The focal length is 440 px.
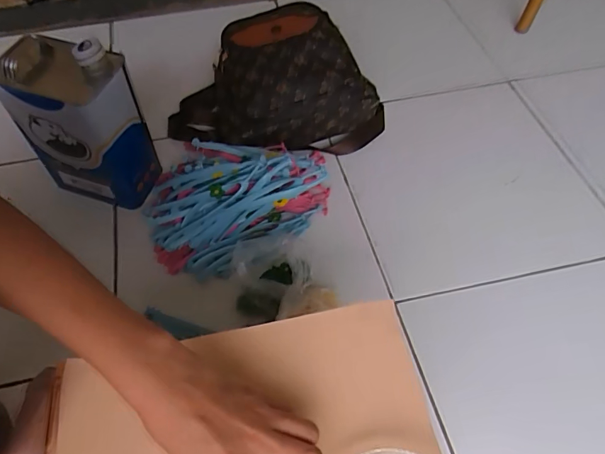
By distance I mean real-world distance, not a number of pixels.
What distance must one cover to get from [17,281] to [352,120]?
568 mm

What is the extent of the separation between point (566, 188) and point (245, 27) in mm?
598

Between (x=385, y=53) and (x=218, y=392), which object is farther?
(x=385, y=53)

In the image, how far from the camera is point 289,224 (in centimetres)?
69.6

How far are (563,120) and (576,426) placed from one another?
0.712 m

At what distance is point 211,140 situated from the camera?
72.6 centimetres

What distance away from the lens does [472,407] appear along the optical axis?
2.602ft

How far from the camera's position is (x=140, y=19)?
3.059ft

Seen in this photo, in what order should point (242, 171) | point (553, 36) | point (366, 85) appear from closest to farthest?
point (242, 171) < point (366, 85) < point (553, 36)

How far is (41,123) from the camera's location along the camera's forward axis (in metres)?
0.561

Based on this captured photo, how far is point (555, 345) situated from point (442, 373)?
17.8cm

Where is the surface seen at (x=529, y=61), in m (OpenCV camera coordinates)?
(0.641, -0.475, 1.290)

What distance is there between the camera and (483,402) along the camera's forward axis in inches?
30.72

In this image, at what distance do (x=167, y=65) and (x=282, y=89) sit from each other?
450mm

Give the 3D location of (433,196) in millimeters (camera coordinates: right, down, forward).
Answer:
(222, -55, 777)

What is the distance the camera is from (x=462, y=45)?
49.82 inches

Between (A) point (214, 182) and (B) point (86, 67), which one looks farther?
(A) point (214, 182)

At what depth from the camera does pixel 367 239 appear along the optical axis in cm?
68.7

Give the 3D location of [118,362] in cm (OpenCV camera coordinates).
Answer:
(-11.6, 8.4, 27.1)

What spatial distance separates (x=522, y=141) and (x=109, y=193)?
693 mm

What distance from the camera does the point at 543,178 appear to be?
746mm

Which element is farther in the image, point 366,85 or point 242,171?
point 366,85

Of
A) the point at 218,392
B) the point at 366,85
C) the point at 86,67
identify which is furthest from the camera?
the point at 366,85
